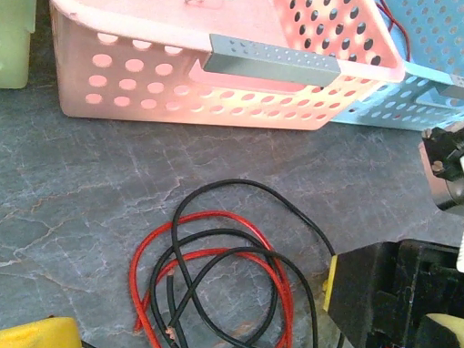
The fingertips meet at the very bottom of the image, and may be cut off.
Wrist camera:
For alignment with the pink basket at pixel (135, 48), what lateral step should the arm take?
2.0 inches left
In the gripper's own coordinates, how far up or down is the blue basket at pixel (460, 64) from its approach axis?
1.5 inches up
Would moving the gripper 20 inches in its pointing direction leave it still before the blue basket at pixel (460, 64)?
no
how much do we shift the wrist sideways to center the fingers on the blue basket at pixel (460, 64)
9.3 inches right
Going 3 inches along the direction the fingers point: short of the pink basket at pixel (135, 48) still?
yes
